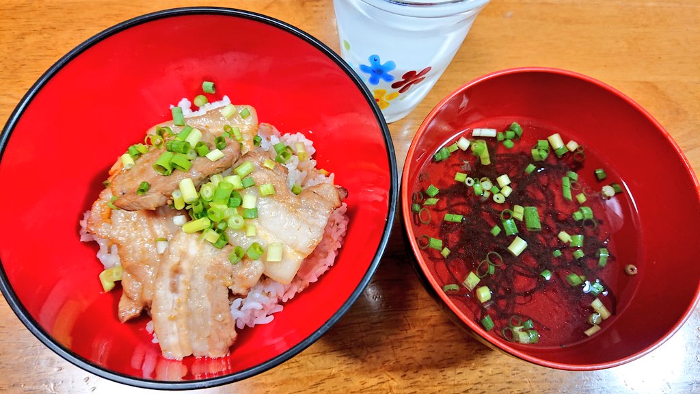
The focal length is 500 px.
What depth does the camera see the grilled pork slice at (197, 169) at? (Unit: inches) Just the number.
6.5
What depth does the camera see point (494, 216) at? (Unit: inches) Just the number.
7.8
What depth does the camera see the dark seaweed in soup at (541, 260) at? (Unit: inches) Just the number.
7.6
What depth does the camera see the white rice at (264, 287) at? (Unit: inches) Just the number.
7.0
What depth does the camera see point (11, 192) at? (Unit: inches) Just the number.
6.2
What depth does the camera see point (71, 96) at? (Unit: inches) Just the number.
6.7
